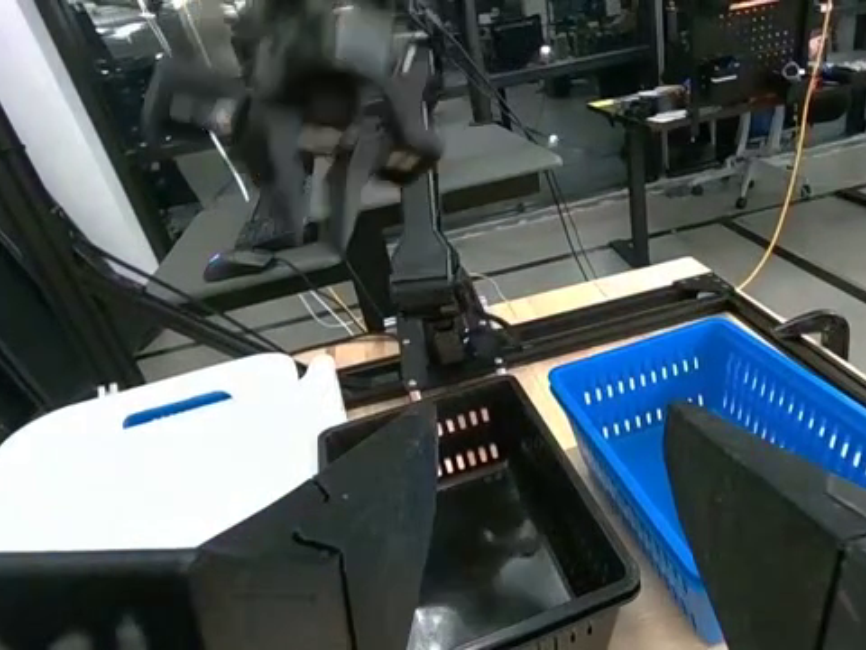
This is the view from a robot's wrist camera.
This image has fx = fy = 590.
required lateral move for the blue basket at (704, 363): right
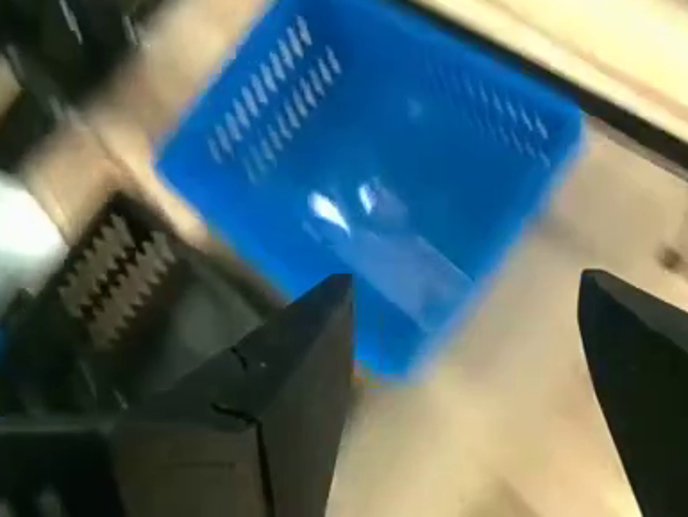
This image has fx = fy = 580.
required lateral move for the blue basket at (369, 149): left
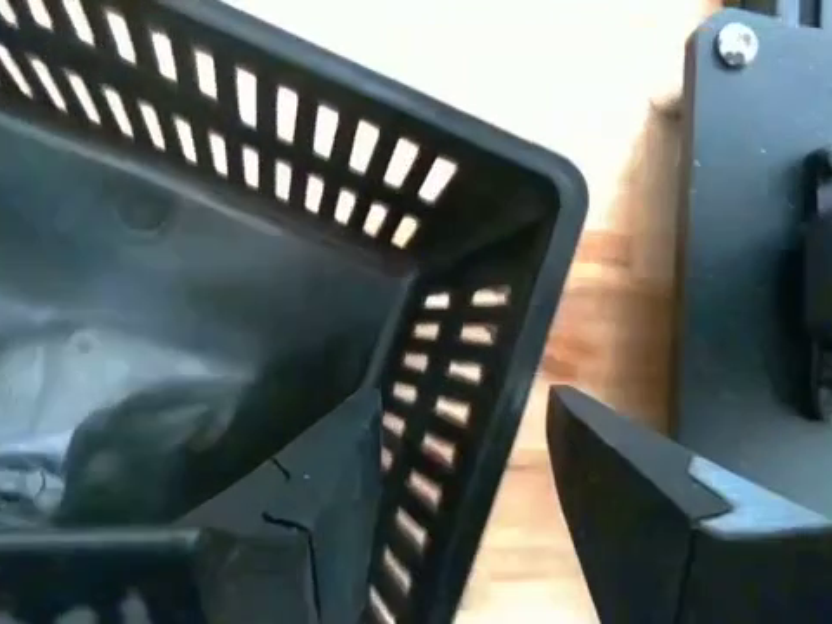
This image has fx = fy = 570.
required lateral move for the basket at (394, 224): left
